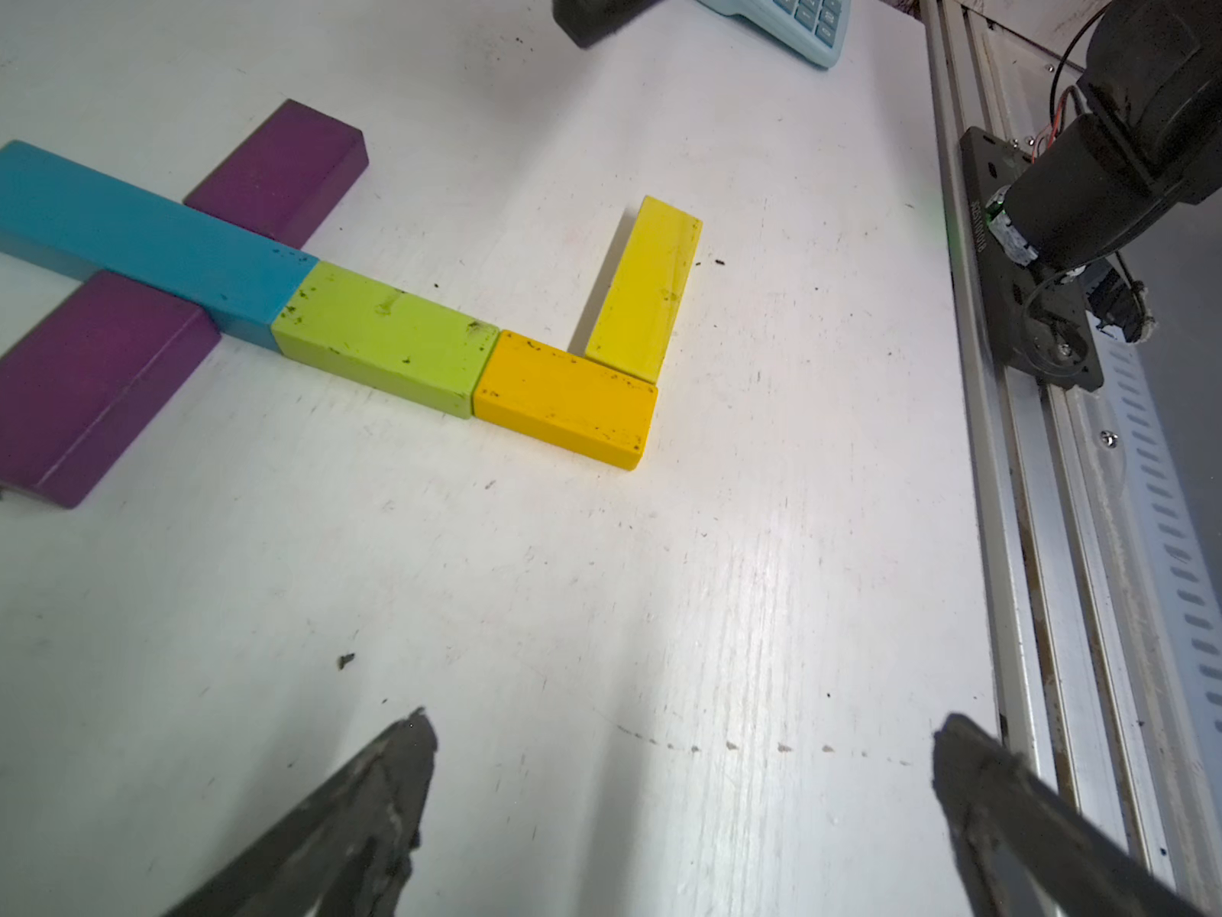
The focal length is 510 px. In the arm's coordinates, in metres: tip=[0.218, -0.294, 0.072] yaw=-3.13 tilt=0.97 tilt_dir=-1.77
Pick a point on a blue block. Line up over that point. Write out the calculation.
Blue block: at (102, 224)
Where the gripper would land: (617, 739)
Offset right in the image ≈ -0.167 m
Offset up in the image ≈ 0.130 m
Image right, in the arm's axes = (cos(yaw), sin(yaw)) = (cos(-3.13), sin(-3.13)) = (-1.000, -0.012)
Image up, in the arm's axes = (-sin(yaw), cos(yaw)) = (0.012, -1.000)
Move = offset right · image right + offset up · image up = -0.167 · (-1.000, -0.012) + 0.130 · (0.012, -1.000) = (0.169, -0.128) m
Target = tip + move = (0.218, -0.294) + (0.169, -0.128) = (0.387, -0.422) m
Distance to move = √(0.169² + (-0.128)²) = 0.212 m
Lined up before moving (within 0.02 m)? 0.212 ≥ 0.02, so no
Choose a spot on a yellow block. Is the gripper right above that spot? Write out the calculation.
Yellow block: at (545, 393)
Where the gripper would land: (617, 739)
Offset right in the image ≈ -0.033 m
Offset up in the image ≈ 0.098 m
Image right, in the arm's axes = (cos(yaw), sin(yaw)) = (cos(-3.13), sin(-3.13)) = (-1.000, -0.012)
Image up, in the arm's axes = (-sin(yaw), cos(yaw)) = (0.012, -1.000)
Move = offset right · image right + offset up · image up = -0.033 · (-1.000, -0.012) + 0.098 · (0.012, -1.000) = (0.034, -0.098) m
Target = tip + move = (0.218, -0.294) + (0.034, -0.098) = (0.252, -0.392) m
Distance to move = √(0.034² + (-0.098)²) = 0.104 m
Lined up (within 0.02 m)? 0.104 ≥ 0.02, so no
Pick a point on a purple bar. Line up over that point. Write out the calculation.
Purple bar: at (286, 176)
Where the gripper would land: (617, 739)
Offset right in the image ≈ -0.130 m
Offset up in the image ≈ 0.166 m
Image right, in the arm's axes = (cos(yaw), sin(yaw)) = (cos(-3.13), sin(-3.13)) = (-1.000, -0.012)
Image up, in the arm's axes = (-sin(yaw), cos(yaw)) = (0.012, -1.000)
Move = offset right · image right + offset up · image up = -0.130 · (-1.000, -0.012) + 0.166 · (0.012, -1.000) = (0.132, -0.164) m
Target = tip + move = (0.218, -0.294) + (0.132, -0.164) = (0.350, -0.458) m
Distance to move = √(0.132² + (-0.164)²) = 0.211 m
Lined up before moving (within 0.02 m)? 0.211 ≥ 0.02, so no
